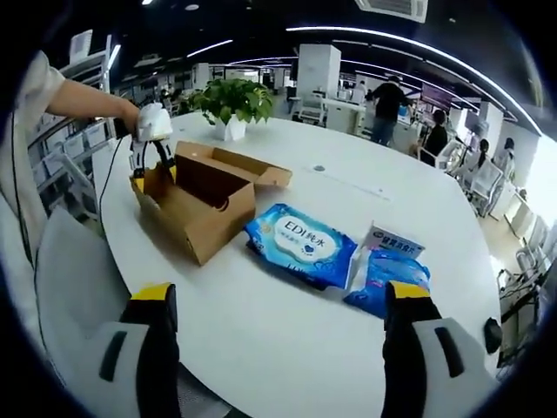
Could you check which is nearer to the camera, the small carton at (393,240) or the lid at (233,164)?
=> The small carton is in front.
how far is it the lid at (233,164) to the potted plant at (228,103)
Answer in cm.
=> They're about 31.2 cm apart.
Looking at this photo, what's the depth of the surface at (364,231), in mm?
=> Looks like 363 mm.
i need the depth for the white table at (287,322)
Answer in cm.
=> Looks like 21.5 cm.
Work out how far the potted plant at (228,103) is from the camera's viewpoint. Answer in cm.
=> The camera is 63.9 cm from the potted plant at (228,103).
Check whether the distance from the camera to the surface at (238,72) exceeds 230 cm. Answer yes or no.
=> yes
